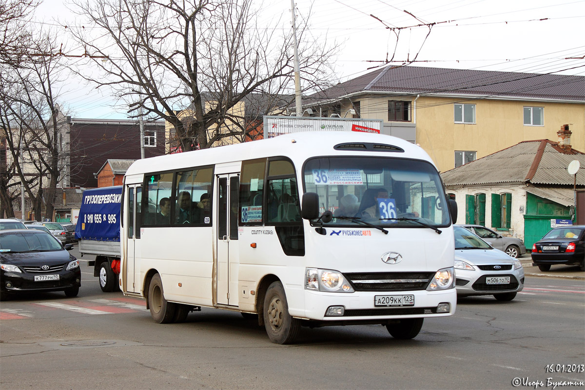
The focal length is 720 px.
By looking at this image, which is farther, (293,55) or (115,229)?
(293,55)

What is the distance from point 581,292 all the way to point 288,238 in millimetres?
11254

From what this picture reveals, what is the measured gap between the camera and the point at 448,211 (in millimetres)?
9711

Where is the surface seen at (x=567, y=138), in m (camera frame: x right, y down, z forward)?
(15.25, -3.15, 40.00)

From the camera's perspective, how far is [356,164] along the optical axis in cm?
943

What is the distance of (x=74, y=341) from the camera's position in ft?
34.6

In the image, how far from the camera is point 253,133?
40094 mm

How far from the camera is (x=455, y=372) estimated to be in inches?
298

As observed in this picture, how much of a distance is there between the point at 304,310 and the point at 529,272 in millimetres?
19403

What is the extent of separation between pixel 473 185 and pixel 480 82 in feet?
50.2

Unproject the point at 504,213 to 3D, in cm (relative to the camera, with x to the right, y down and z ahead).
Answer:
(1089, 96, 3709)

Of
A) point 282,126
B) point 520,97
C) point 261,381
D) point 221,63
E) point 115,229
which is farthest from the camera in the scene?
point 520,97

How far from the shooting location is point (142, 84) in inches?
1310

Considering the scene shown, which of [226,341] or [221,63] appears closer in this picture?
[226,341]

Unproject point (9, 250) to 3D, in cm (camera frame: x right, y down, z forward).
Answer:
(-703, 138, 1795)

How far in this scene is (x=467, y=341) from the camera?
9945 millimetres

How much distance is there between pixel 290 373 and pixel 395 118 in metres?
41.2

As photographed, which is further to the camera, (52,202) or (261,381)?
(52,202)

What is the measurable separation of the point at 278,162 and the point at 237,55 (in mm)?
22711

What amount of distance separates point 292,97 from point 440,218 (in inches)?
956

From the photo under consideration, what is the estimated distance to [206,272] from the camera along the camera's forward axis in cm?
1128

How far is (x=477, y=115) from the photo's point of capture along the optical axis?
4988 cm

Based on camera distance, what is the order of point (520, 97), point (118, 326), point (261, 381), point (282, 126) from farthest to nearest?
point (520, 97), point (282, 126), point (118, 326), point (261, 381)
